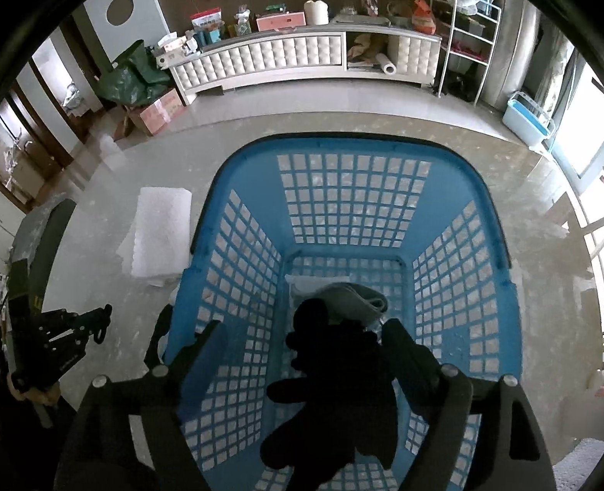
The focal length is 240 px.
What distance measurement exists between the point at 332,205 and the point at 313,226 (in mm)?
31

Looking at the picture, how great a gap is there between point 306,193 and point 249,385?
0.16 meters

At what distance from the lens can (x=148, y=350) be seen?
205 mm

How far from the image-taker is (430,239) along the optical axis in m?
0.18

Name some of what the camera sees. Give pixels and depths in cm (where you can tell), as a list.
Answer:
- white cloth [315,284]
- black soft toy [334,374]
- grey folded cloth [357,301]
- blue basket [350,197]: 18.1 cm

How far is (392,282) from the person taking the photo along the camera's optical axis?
0.21 m

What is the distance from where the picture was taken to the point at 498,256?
0.305 feet

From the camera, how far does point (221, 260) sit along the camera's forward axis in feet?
0.45

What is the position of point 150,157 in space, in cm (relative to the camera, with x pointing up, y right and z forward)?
(18.2, -30.6, 38.3)

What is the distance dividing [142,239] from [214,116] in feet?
4.14

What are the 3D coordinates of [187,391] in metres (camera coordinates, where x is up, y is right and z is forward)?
(-0.049, -0.039, 0.062)

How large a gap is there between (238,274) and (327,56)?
1483 millimetres

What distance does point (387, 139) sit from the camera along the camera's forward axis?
0.435 feet

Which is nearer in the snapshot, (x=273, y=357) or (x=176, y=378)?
(x=176, y=378)

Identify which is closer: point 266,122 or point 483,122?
point 266,122

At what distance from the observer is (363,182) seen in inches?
6.64

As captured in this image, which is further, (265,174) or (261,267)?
(261,267)

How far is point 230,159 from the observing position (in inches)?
5.64
